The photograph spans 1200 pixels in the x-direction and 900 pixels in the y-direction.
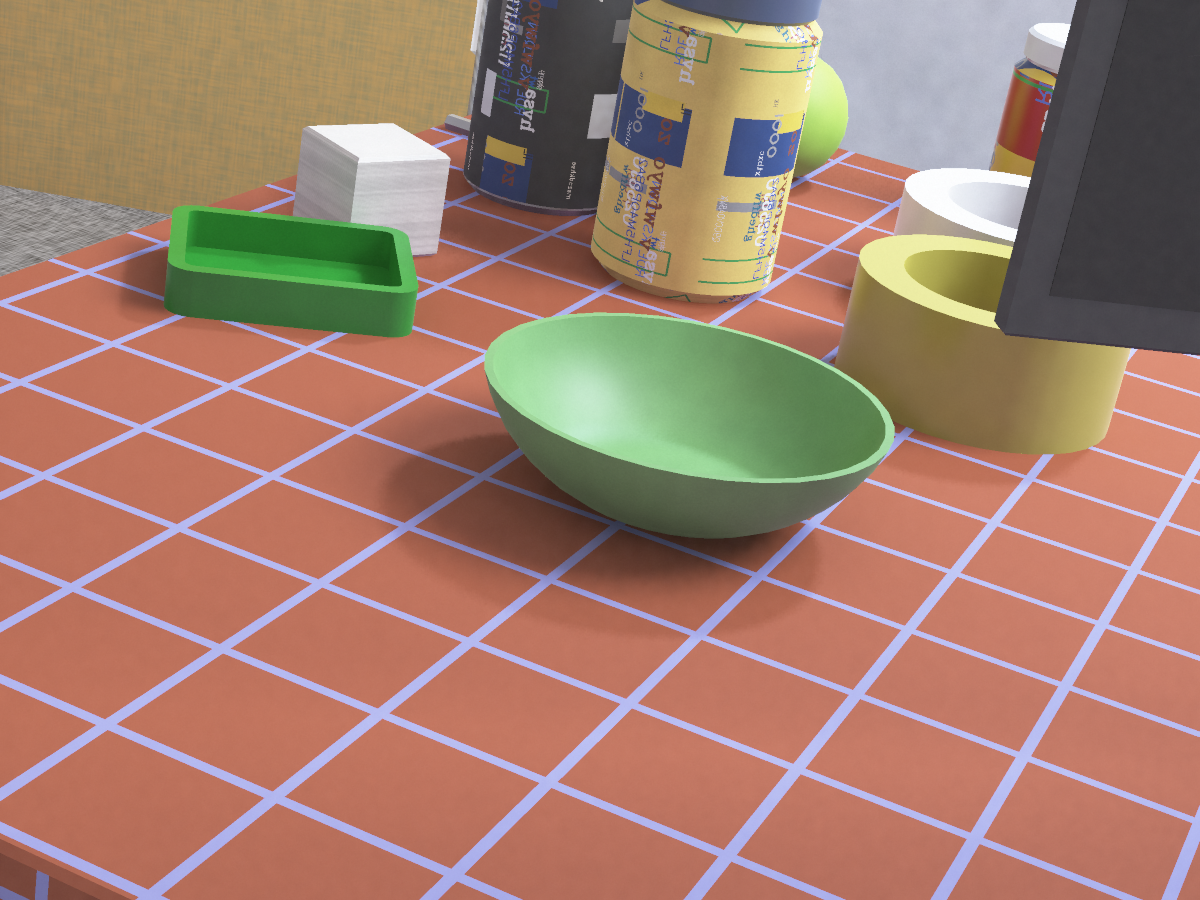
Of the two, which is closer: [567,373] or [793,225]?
[567,373]

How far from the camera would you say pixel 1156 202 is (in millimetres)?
518

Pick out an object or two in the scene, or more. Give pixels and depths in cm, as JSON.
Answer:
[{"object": "tray", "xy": [290, 256], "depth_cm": 86.0}]

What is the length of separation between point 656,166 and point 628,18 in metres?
0.11

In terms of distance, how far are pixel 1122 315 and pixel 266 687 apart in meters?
0.24

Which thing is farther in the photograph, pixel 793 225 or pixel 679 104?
pixel 793 225

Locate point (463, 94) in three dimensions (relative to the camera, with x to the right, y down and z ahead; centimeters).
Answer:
(-22.5, -58.7, 349.7)

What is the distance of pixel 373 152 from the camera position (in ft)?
2.84

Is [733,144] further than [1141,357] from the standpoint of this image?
No

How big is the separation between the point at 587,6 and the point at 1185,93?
0.47m

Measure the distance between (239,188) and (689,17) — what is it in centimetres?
281.3

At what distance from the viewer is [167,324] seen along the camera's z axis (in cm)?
78.1

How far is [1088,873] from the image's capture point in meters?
0.55

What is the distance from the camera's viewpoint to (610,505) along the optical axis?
0.66 m

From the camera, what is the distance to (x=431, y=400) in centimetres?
75.7

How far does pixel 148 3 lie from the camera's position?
346.2 cm

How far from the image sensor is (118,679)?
0.55m

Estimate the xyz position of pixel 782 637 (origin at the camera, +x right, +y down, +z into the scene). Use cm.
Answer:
(5.5, 5.6, 63.7)
